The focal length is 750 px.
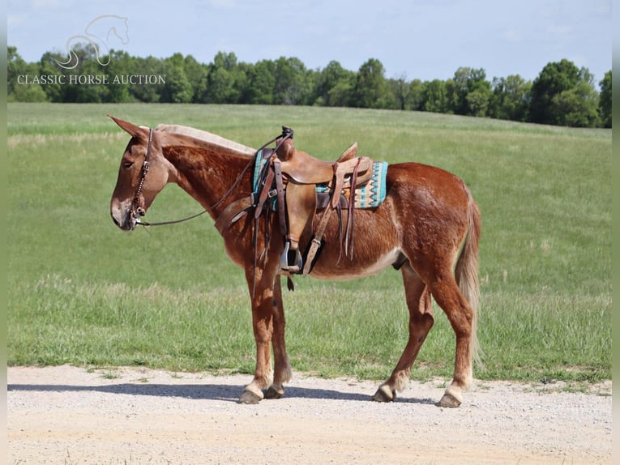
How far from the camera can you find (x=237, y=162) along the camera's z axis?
7578 millimetres

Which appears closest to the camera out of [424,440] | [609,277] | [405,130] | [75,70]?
[424,440]

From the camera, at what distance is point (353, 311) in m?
10.6

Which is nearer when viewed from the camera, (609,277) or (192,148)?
(192,148)

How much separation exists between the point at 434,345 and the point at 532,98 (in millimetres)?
59279

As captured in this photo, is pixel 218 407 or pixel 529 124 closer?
pixel 218 407

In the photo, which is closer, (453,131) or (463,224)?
(463,224)

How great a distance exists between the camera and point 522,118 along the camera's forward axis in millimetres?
61728

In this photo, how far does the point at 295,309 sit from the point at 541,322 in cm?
339

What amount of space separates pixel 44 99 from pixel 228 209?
74899mm

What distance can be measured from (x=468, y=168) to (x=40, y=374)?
2559cm

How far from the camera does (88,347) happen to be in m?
9.36

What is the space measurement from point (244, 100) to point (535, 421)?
230 feet

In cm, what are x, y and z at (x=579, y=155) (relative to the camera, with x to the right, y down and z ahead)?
(1253, -360, 3513)

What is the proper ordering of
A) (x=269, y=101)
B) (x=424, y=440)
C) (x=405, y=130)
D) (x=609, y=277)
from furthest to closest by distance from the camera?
(x=269, y=101), (x=405, y=130), (x=609, y=277), (x=424, y=440)

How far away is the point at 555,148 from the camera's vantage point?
3607cm

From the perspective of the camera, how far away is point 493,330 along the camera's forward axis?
9.63 meters

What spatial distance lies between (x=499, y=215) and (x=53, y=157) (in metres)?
18.3

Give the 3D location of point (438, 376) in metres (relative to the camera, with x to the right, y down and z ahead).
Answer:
(1.44, 1.61, 8.42)

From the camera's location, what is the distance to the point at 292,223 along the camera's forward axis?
23.5 feet

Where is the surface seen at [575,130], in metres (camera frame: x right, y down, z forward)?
(17.58, -6.78, 49.92)

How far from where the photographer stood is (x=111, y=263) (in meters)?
21.8

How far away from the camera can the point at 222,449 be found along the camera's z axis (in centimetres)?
576
